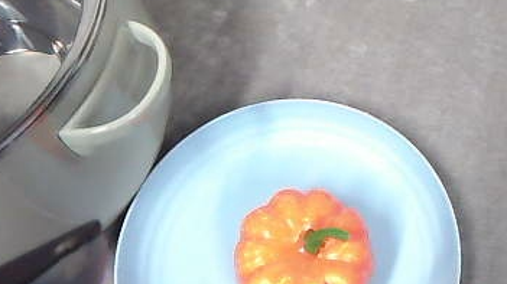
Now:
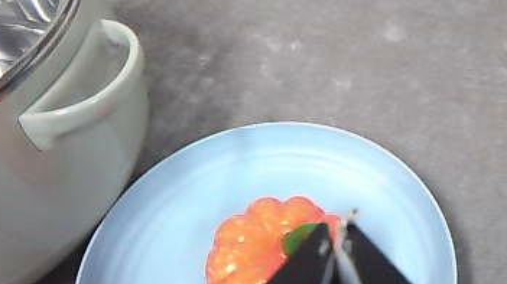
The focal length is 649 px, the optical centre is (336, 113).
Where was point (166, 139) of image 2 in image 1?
[188, 102]
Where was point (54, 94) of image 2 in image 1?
[89, 105]
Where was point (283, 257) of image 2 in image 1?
[304, 254]
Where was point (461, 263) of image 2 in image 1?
[464, 242]
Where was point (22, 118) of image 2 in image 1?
[62, 134]
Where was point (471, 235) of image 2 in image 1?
[475, 214]
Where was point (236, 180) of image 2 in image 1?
[256, 152]
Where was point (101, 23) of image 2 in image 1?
[128, 25]
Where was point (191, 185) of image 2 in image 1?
[214, 157]
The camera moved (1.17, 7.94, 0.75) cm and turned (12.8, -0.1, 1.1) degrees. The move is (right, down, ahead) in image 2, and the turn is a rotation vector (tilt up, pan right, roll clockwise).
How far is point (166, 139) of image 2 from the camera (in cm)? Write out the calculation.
Same point in image 1: (188, 102)
Lens distortion: small
With the camera's turn undone = (188, 102) rotated by (-12.8, 0.1, -1.1) degrees = (187, 252)
Shift in y = 252 − 139 = 113 px
Pixels from centre = 252 − 113 = 139 px
Depth = (focal length × move down − pixels from centre × move ahead) ÷ shift = (649 × 7.94 − 139 × 0.75) ÷ 113 = (5153.06 − 104.25) ÷ 113 = 5048.81 ÷ 113 = 44.7 cm
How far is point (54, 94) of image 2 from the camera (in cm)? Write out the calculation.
Same point in image 1: (89, 105)
Lens distortion: small
With the camera's turn undone = (89, 105) rotated by (-12.8, 0.1, -1.1) degrees = (86, 257)
Shift in y = 257 − 94 = 163 px
Pixels from centre = 257 − 113 = 144 px
Depth = (focal length × move down − pixels from centre × move ahead) ÷ shift = (649 × 7.94 − 144 × 0.75) ÷ 163 = (5153.06 − 108) ÷ 163 = 5045.06 ÷ 163 = 31.0 cm
